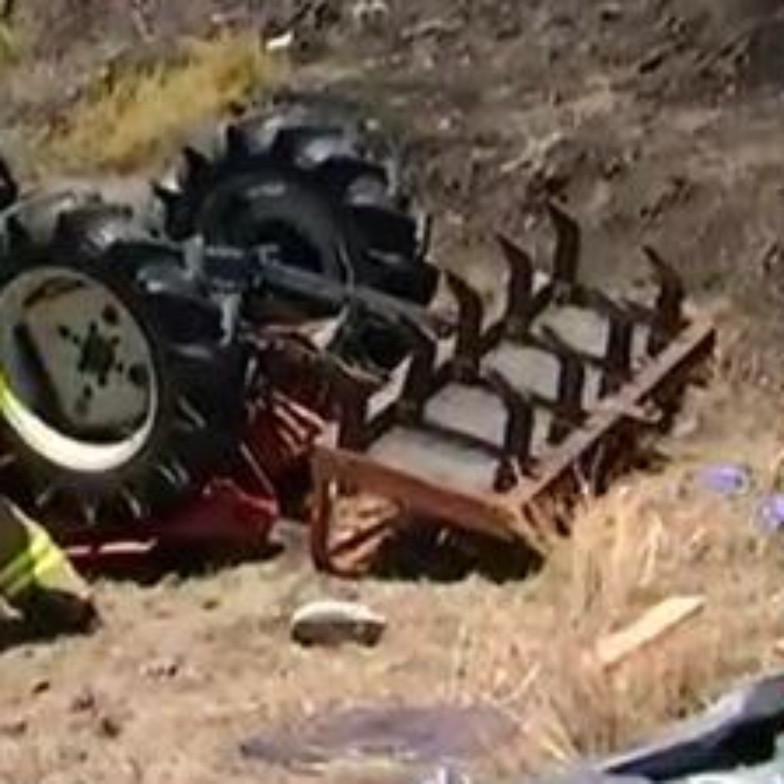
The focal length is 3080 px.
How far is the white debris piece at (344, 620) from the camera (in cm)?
772.7
